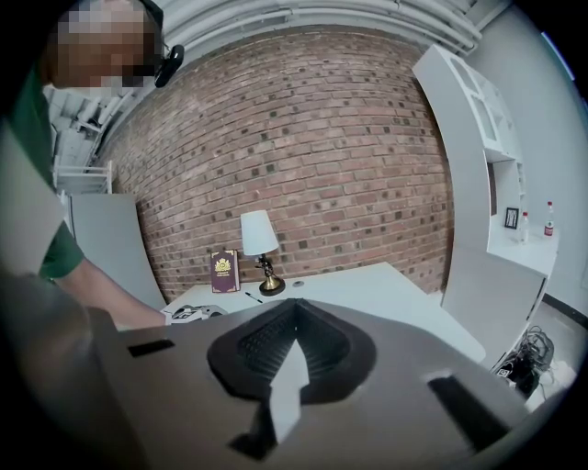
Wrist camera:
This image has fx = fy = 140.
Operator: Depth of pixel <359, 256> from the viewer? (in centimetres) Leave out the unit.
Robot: 69.8
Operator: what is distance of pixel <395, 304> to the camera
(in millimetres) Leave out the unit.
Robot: 376
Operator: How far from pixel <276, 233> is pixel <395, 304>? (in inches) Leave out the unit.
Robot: 23.4
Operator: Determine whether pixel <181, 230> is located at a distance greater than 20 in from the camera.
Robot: Yes
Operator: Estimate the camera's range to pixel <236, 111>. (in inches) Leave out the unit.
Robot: 23.6
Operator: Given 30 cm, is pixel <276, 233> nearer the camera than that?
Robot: No
